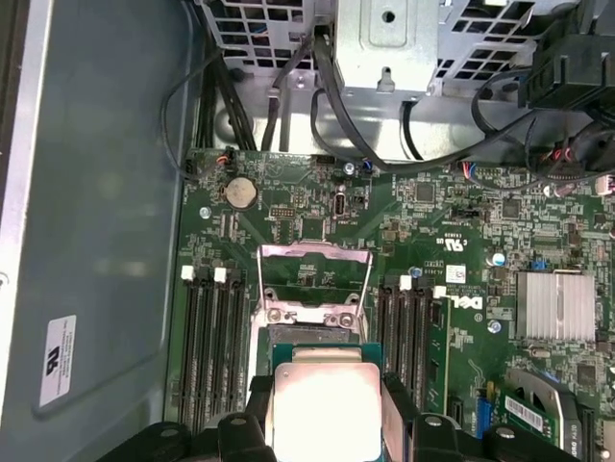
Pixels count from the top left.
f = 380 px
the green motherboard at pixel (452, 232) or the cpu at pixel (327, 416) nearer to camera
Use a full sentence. Between the cpu at pixel (327, 416) and the green motherboard at pixel (452, 232), the nearer to the camera turns out to be the cpu.
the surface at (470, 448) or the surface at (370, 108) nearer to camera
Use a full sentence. Between the surface at (370, 108) and the surface at (470, 448), the nearer to the camera turns out to be the surface at (470, 448).
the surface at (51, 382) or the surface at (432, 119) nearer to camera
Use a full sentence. Between the surface at (432, 119) and the surface at (51, 382), the nearer to the camera turns out to be the surface at (51, 382).
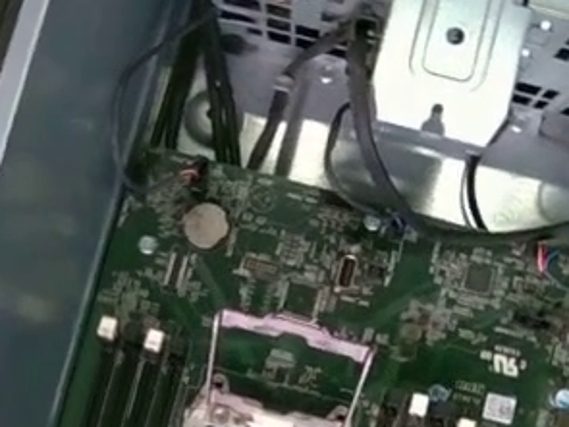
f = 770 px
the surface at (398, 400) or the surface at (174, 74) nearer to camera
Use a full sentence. Between the surface at (174, 74) and the surface at (398, 400), the nearer to the camera turns out to be the surface at (398, 400).
